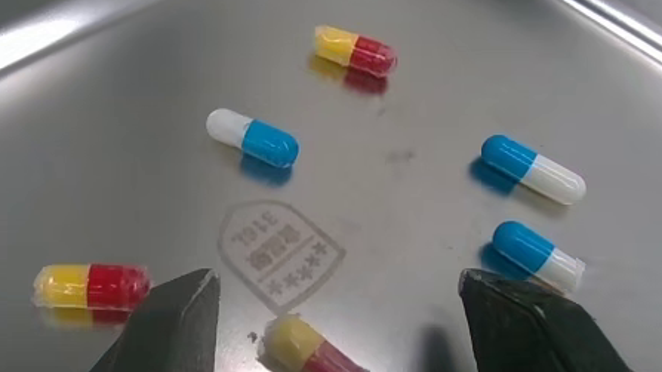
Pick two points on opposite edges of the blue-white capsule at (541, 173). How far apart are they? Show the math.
True size ≈ 2.4 cm
Endpoints: (483, 143), (583, 196)
Apparent size = √((583 - 483)² + (196 - 143)²) = 113 px
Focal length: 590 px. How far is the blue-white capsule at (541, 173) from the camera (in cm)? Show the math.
Distance = focal length × true size / apparent size = 590 × 2.4 / 113 = 12.5 cm
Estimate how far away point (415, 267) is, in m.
0.116
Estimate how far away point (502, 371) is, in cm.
9.5
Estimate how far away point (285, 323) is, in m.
0.103
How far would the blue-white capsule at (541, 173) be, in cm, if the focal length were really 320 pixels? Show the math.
Distance = focal length × true size / apparent size = 320 × 2.4 / 113 = 6.8 cm
